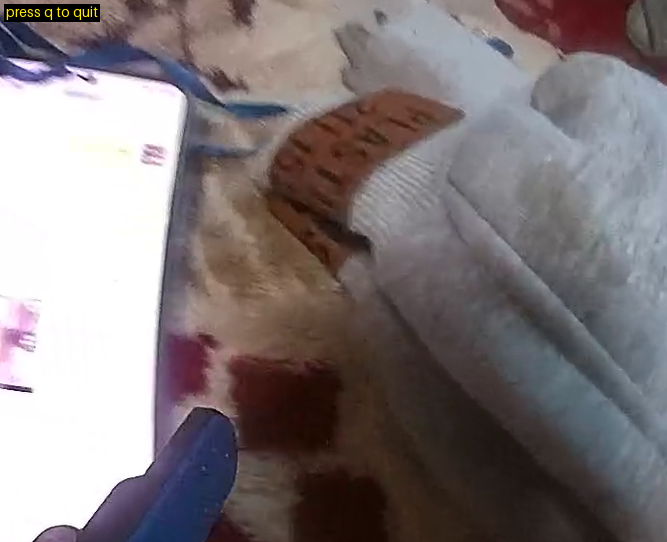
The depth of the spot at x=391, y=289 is one hundred twenty-six millimetres.
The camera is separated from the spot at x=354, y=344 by one hundred seventy-one millimetres.
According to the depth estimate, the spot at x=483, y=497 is one hundred thirty-nine millimetres from the camera.
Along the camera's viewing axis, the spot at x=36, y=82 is one hundred seventy-four millimetres out.
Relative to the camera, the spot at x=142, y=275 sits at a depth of one hundred sixty-one millimetres.
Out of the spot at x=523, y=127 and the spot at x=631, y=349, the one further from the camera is the spot at x=523, y=127.
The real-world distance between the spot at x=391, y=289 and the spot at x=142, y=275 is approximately seventy-five millimetres.
